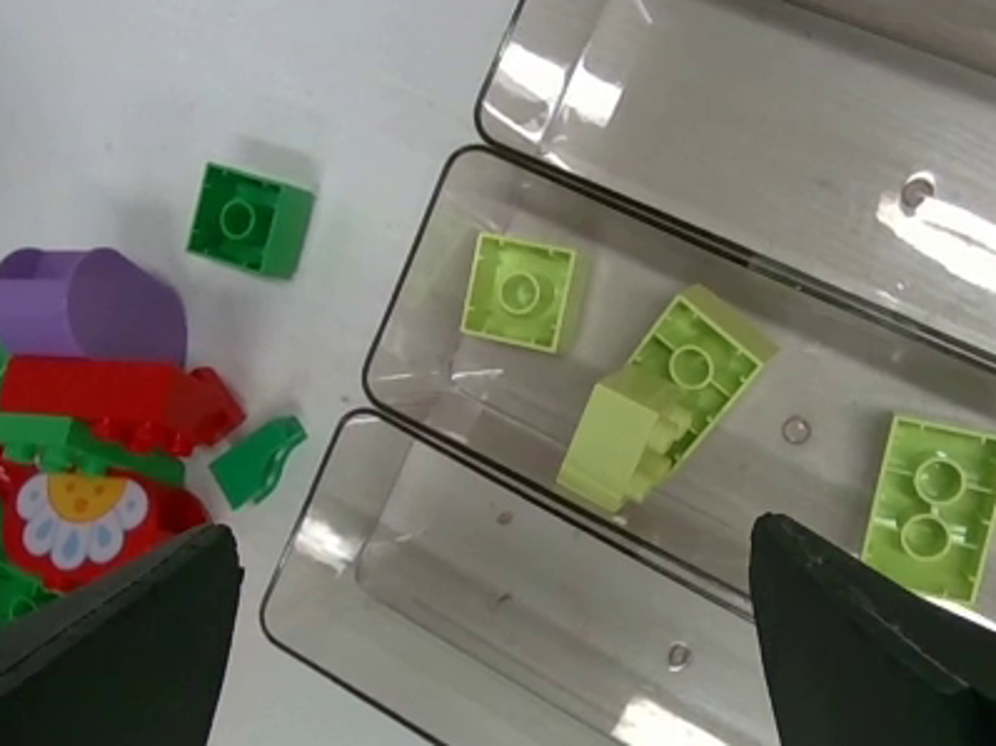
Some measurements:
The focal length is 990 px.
Q: If the image is covered over from the top downward, is the curved purple brick at (58, 300) hidden before the green brick at (939, 487)?
1. yes
2. no
A: 1
Q: With respect to the curved purple brick at (58, 300), does a rightward slide of the gripper in the camera image move it toward it or away from it?
1. toward it
2. away from it
A: 2
Q: From the wrist camera's view, which side of the curved purple brick at (58, 300) faces toward the gripper: right or left?
1. right
2. left
A: 1
